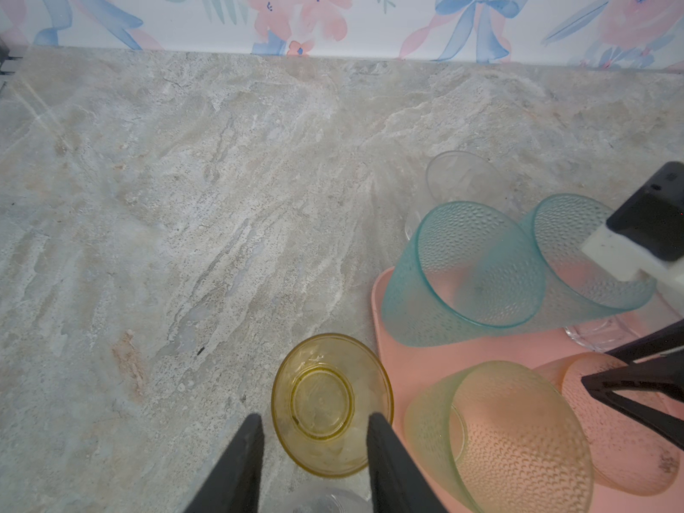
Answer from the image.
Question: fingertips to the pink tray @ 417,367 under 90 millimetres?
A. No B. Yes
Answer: A

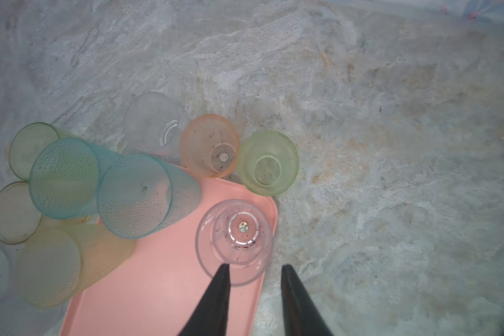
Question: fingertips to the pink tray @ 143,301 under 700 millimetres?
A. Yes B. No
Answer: A

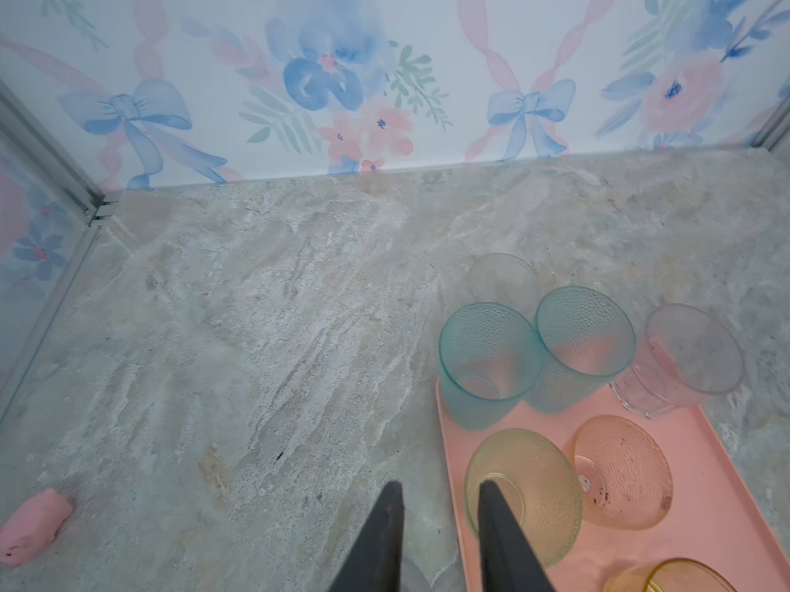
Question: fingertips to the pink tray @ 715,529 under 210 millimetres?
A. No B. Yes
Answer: A

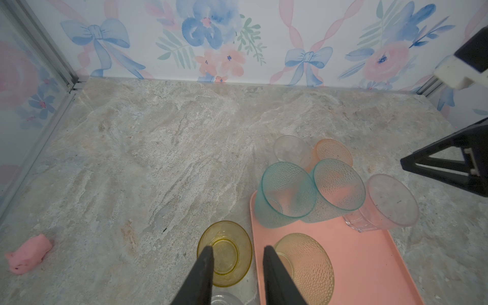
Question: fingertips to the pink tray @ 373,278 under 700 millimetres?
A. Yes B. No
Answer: A

